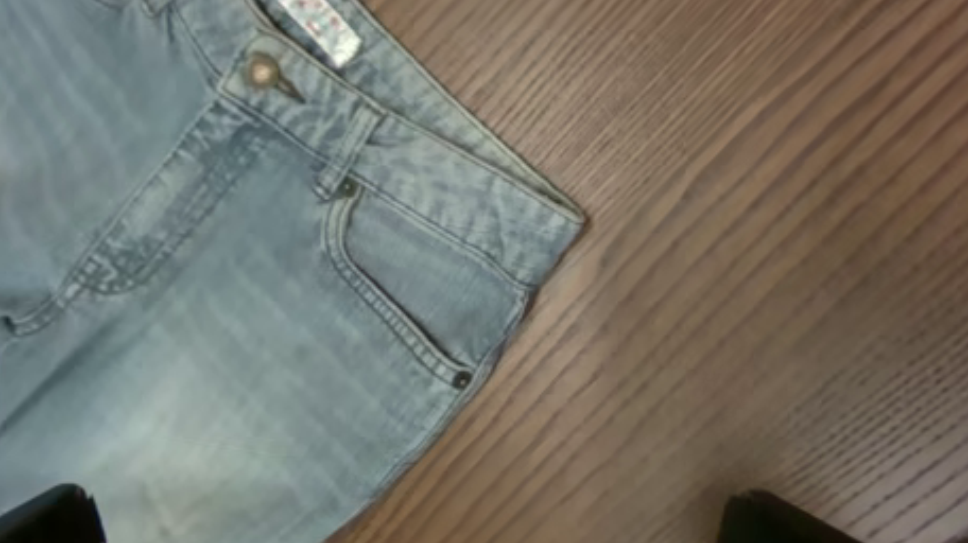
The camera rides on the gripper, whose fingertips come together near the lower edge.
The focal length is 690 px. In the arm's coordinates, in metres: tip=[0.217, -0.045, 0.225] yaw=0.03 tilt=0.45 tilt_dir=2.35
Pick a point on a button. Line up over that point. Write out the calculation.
Button: pixel (255, 77)
Going straight down, the gripper lands at: (570, 298)
Gap right in the image ~ -0.167 m
Gap up in the image ~ 0.108 m
Image right, in the arm's axes = (cos(yaw), sin(yaw)) = (cos(0.03), sin(0.03)) = (1.000, 0.030)
Image up, in the arm's axes = (-sin(yaw), cos(yaw)) = (-0.030, 1.000)
Move = gap right * image right + gap up * image up = -0.167 * (1.000, 0.030) + 0.108 * (-0.030, 1.000) = (-0.170, 0.103) m
Goal = tip + move = (0.217, -0.045) + (-0.170, 0.103) = (0.047, 0.058) m
Distance to move = sqrt((-0.170)**2 + 0.103**2) = 0.199 m
Lined up to begin with (within 0.02 m)? 0.199 >= 0.02, so no
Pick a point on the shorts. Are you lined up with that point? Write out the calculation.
Shorts: pixel (160, 276)
Going straight down, the gripper lands at: (570, 298)
Gap right in the image ~ -0.231 m
Gap up in the image ~ -0.001 m
Image right, in the arm's axes = (cos(yaw), sin(yaw)) = (cos(0.03), sin(0.03)) = (1.000, 0.030)
Image up, in the arm's axes = (-sin(yaw), cos(yaw)) = (-0.030, 1.000)
Move = gap right * image right + gap up * image up = -0.231 * (1.000, 0.030) + (-0.001) * (-0.030, 1.000) = (-0.231, -0.008) m
Goal = tip + move = (0.217, -0.045) + (-0.231, -0.008) = (-0.014, -0.053) m
Distance to move = sqrt((-0.231)**2 + (-0.008)**2) = 0.231 m
Lined up (within 0.02 m)? 0.231 >= 0.02, so no
